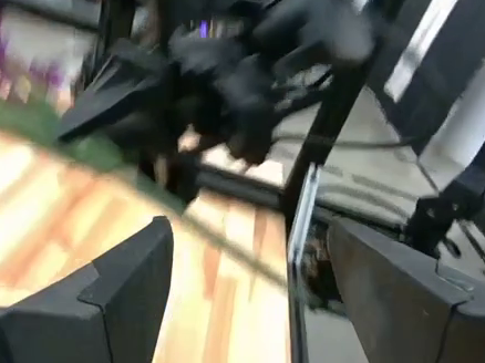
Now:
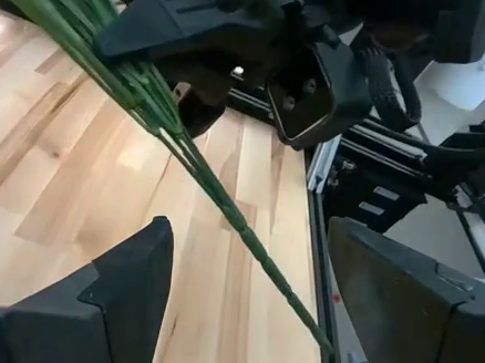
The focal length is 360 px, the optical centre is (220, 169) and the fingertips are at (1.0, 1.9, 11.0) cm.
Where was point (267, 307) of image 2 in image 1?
[244, 361]
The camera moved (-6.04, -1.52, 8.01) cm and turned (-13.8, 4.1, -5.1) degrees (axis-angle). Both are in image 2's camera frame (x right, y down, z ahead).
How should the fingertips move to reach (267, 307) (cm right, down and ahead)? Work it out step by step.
Same point in image 1: (244, 361)
Lens distortion: small
Corrected for the turn = (244, 361) rotated by (13.8, -4.1, 5.1) degrees = (205, 261)
Shift in x = 205 − 267 = -62 px
Pixels from centre = 205 − 220 = -15 px
Depth = (focal length × move right − pixels from centre × move ahead) ÷ shift = (360 × (-6.04) − (-15) × 8.01) ÷ (-62) = (-2174.4 − (-120.15)) ÷ (-62) = -2054.25 ÷ (-62) = 33.1 cm
Right of the camera = (x − centre x) × depth ÷ focal length = (267 − 220) × 33.1 ÷ 360 = 4.3 cm
Down from the camera = (y − centre y) × depth ÷ focal length = (307 − 169) × 33.1 ÷ 360 = 12.7 cm
From the fingertips = (right, down, depth) − fingertips = (4.3, 12.7, 33.1) − (1.0, 1.9, 11.0) = (3.3, 10.8, 22.1) cm
Between the fingers? no
